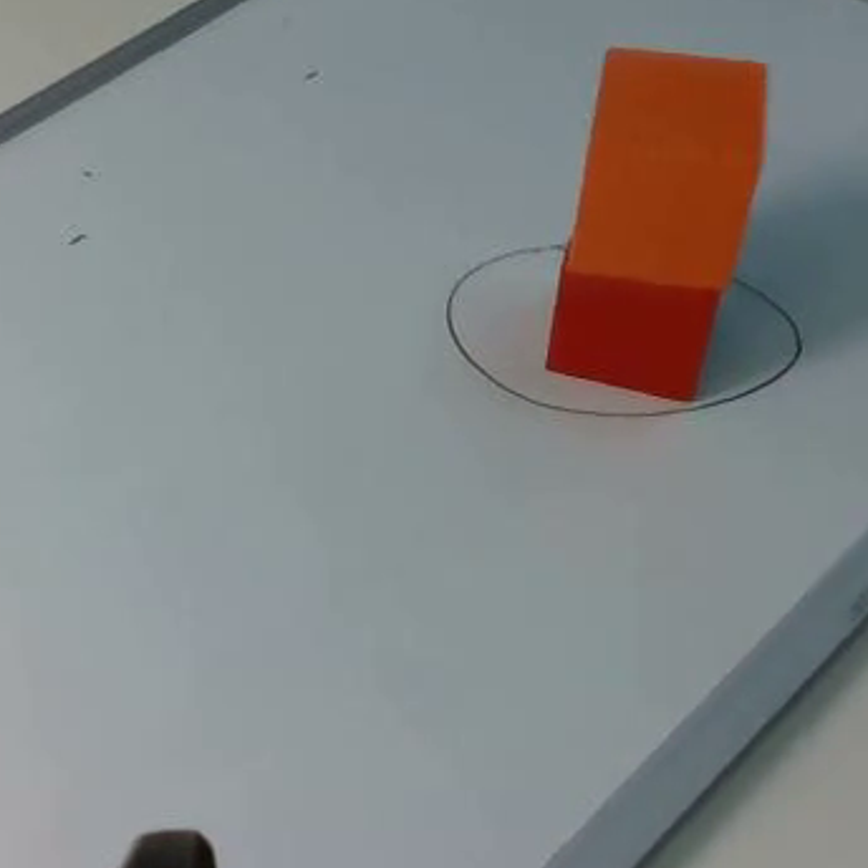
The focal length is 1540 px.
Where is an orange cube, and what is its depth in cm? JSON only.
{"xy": [677, 132], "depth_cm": 46.9}
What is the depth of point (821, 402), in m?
0.524
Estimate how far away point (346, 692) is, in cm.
45.6
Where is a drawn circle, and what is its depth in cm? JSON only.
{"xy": [498, 309], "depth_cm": 55.9}
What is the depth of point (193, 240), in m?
0.596
